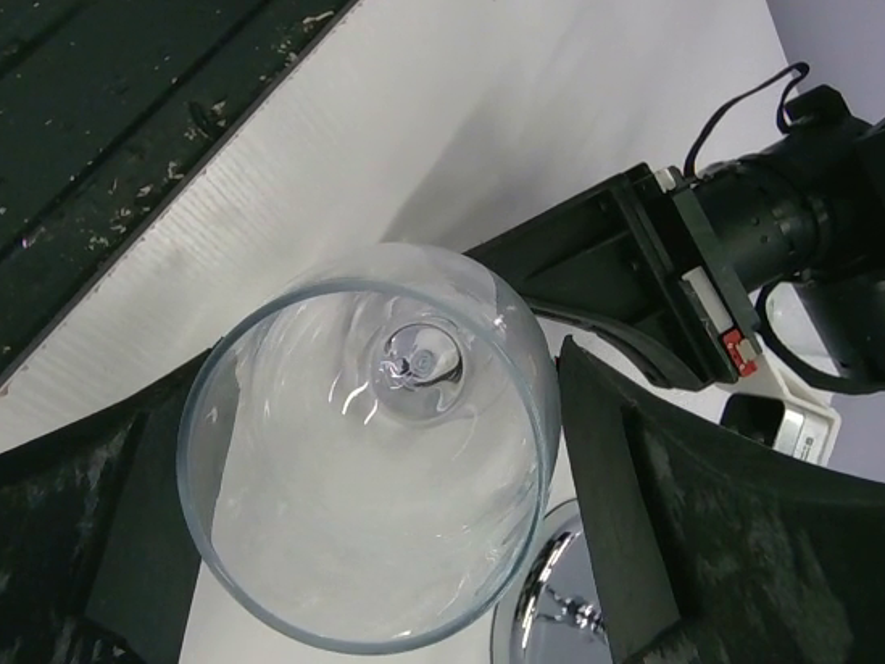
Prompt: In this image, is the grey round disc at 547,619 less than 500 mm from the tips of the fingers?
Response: Yes

